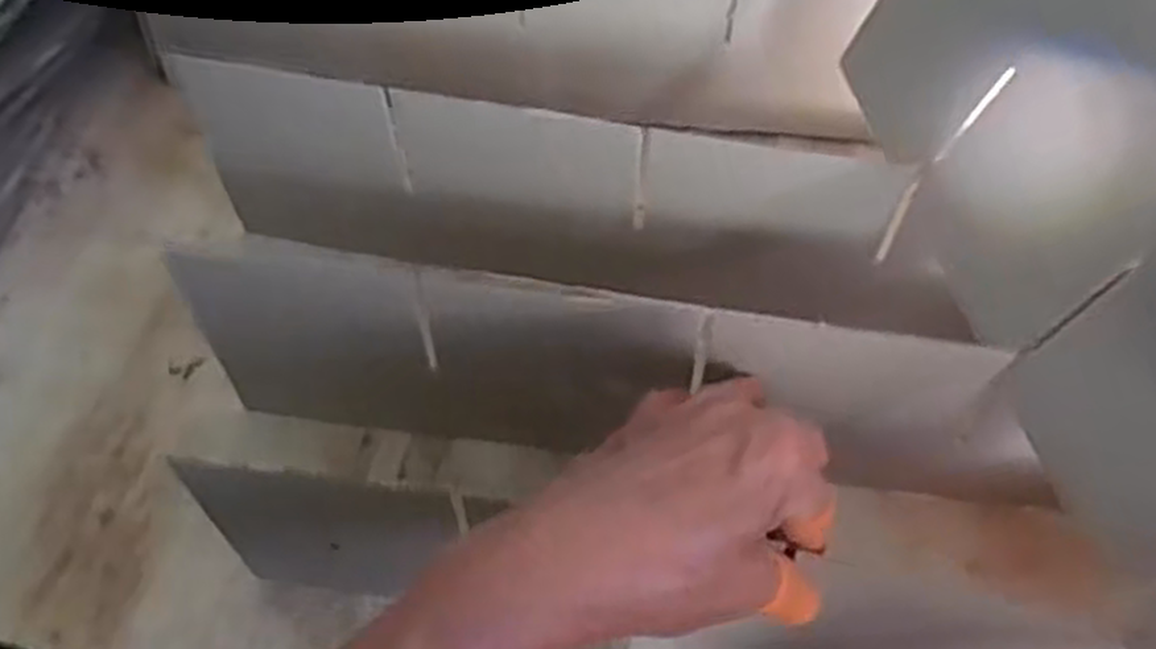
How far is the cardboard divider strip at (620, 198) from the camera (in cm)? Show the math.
Edge pixels: (209, 150), (920, 246)
Actual size ≈ 35.1 cm
Apparent size = sqrt((920 - 209)^2 + (246 - 150)^2) = 717 px
Focal length ≈ 1030 px
Distance = focal length * actual size / apparent size = 1030 * 35.1 / 717 = 50.4 cm
